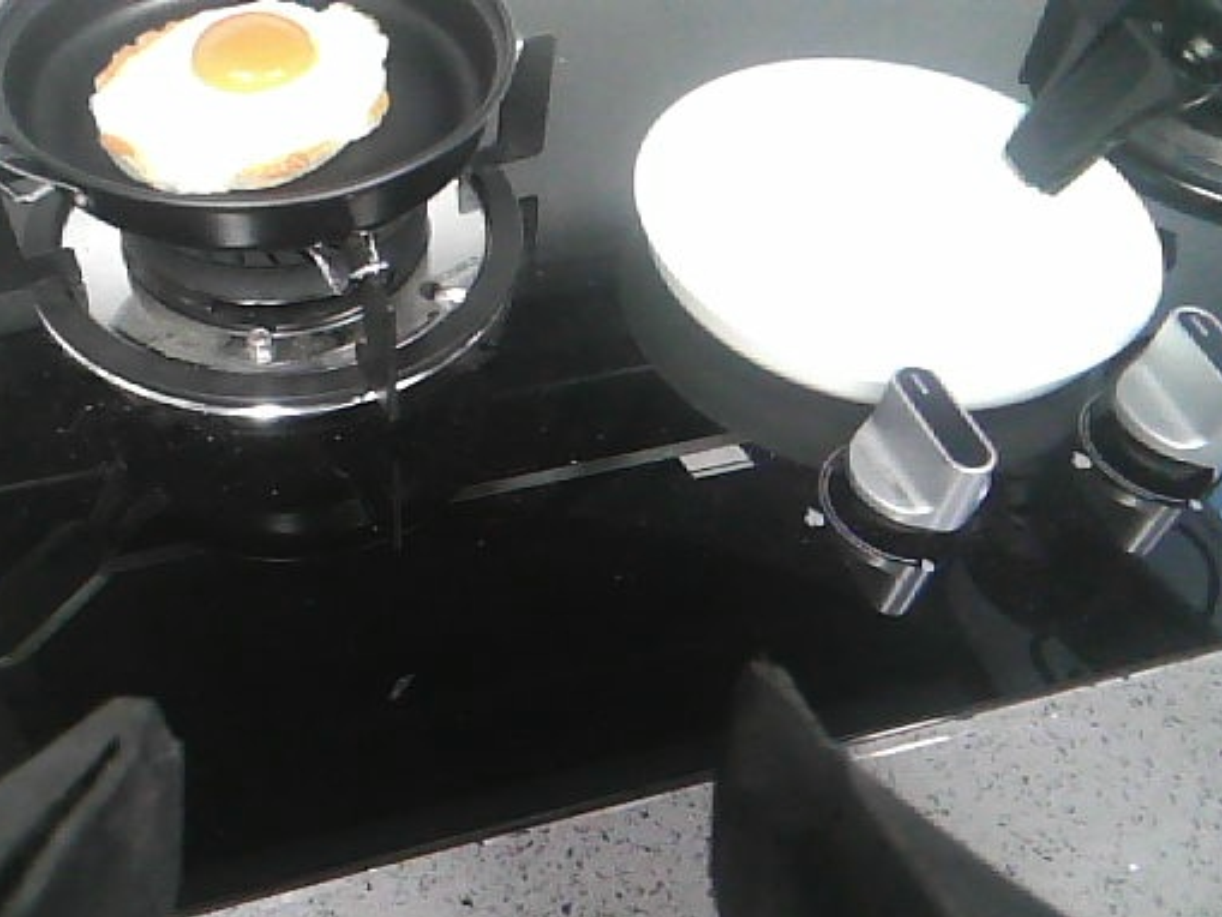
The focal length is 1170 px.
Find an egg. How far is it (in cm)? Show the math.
Pixel: (236, 97)
Edge pixels: (96, 121), (385, 73)
Size in the image = √((385 − 96)² + (121 − 73)²) = 293 px
Real size ≈ 9.2 cm
Distance = focal length × real size / size in the image = 1170 × 9.2 / 293 = 36.7 cm
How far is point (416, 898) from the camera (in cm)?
28.9
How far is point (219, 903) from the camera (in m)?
0.28
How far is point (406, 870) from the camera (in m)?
0.29
